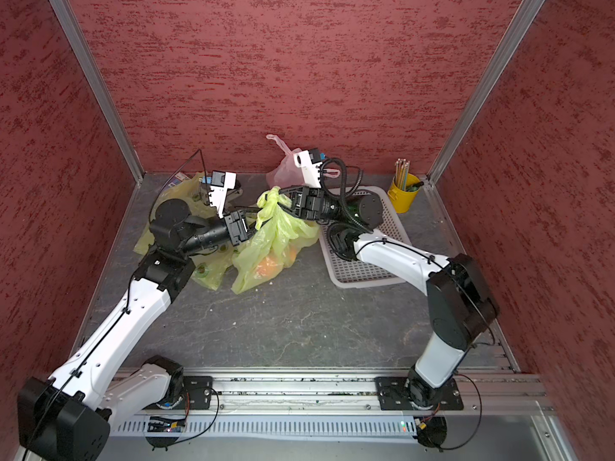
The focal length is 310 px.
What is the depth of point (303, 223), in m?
0.635
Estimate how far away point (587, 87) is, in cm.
66.4
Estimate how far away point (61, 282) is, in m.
0.813
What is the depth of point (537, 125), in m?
0.788
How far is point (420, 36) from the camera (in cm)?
85.4
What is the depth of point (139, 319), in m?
0.474
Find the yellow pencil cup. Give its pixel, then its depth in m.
(404, 201), 1.071 m
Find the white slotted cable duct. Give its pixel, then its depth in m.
(133, 425), 0.716 m
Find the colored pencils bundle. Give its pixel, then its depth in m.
(402, 165), 1.024 m
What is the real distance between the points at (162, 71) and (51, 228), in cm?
54.0
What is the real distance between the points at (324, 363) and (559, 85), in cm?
88.9
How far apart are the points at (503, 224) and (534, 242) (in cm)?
11.1
